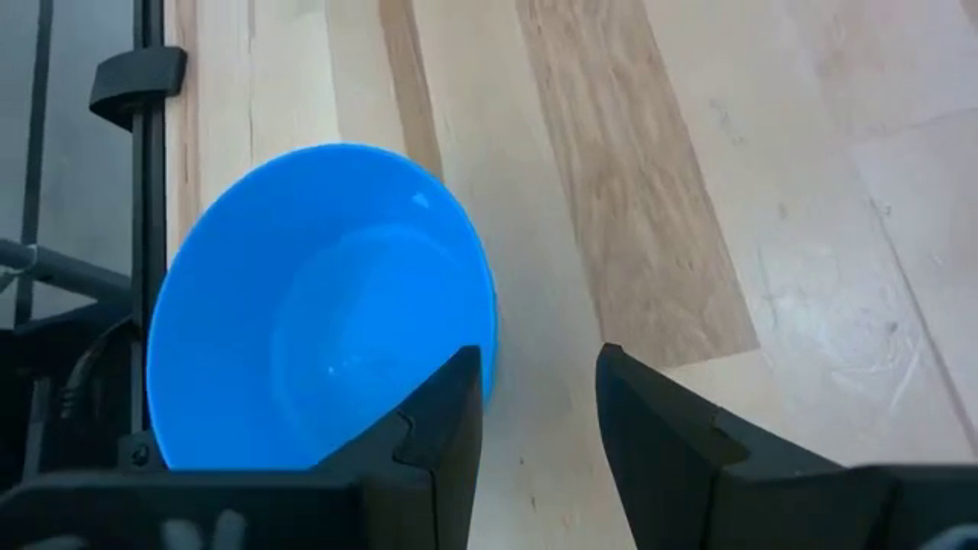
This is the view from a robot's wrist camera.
[request] Moving forward 3 centimeters along where it's aimed, does the hand stay short of the blue bowl near (327, 295)? Answer yes or no.
[reply] Yes.
[request] Right or left: which way to slide the gripper toward the blue bowl near (327, 295)?
[reply] Left.
